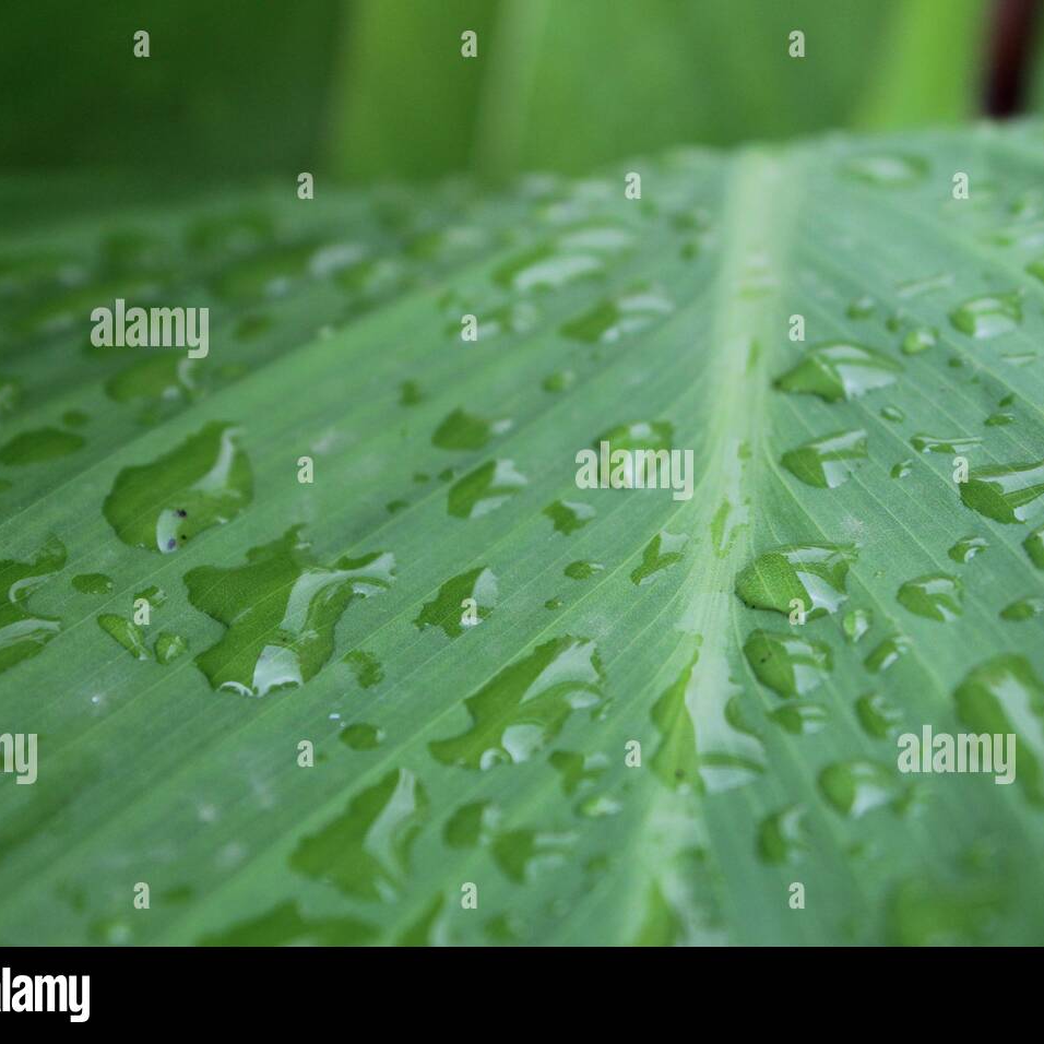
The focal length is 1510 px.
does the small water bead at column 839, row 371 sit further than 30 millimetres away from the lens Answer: Yes.
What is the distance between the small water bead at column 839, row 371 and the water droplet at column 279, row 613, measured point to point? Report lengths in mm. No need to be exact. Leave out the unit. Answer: 32
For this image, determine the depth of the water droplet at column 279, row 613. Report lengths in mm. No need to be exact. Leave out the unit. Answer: 75
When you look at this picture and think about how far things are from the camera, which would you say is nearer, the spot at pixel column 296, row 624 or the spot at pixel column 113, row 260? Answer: spot at pixel column 296, row 624
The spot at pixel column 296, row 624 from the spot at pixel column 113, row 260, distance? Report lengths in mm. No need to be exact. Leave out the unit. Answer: 46
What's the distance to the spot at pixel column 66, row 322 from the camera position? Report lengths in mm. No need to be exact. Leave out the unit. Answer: 97
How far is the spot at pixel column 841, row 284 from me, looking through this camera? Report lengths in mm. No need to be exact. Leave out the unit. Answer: 89
